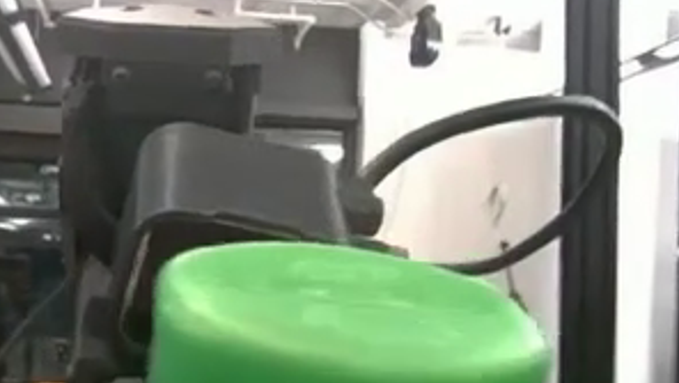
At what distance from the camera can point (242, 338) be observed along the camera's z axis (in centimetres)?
6.4

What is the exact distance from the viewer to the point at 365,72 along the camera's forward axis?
5.060 m

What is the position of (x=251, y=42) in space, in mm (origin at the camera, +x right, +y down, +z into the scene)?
(-27, -43, 222)

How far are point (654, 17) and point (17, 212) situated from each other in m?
3.705

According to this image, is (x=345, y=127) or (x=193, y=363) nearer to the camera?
(x=193, y=363)

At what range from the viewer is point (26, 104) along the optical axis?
15.045ft

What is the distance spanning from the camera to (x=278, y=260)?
3.21 inches

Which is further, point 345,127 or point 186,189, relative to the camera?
point 345,127

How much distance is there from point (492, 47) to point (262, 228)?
5000 millimetres

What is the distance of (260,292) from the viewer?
7.2 cm

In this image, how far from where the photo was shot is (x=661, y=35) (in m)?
4.200

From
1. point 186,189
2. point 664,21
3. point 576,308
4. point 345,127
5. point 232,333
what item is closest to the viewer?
point 232,333

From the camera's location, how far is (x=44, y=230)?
173.58 inches

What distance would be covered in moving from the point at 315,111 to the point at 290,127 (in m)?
0.198

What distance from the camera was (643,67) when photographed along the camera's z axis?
175.02 inches

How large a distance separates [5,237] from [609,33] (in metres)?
4.325

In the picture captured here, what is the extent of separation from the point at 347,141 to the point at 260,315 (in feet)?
16.717

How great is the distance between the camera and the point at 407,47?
16.508 ft

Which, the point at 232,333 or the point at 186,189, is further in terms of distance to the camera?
the point at 186,189

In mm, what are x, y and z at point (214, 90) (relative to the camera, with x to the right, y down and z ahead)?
(-37, -29, 217)

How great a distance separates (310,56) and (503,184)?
1.529m

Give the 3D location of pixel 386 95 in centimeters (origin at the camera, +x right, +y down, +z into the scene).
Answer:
(27.3, -60.5, 498.4)

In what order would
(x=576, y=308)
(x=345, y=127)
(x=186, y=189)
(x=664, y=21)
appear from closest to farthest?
1. (x=186, y=189)
2. (x=576, y=308)
3. (x=664, y=21)
4. (x=345, y=127)
